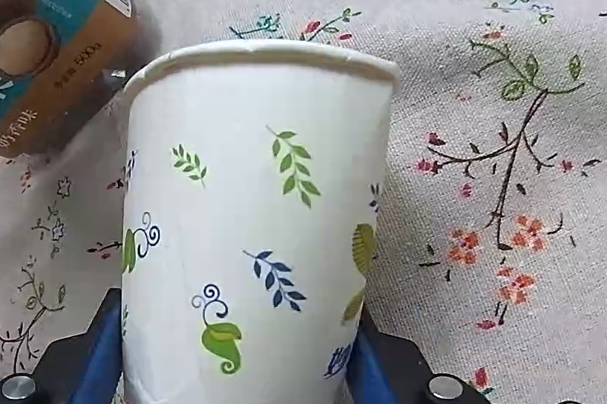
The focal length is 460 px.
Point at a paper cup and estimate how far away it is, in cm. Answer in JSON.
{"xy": [257, 146], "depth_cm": 8.5}
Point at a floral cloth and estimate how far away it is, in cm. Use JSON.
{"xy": [604, 213], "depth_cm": 10.0}
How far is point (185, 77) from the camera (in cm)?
9.0
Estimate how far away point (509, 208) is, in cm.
11.4
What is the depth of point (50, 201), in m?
0.193
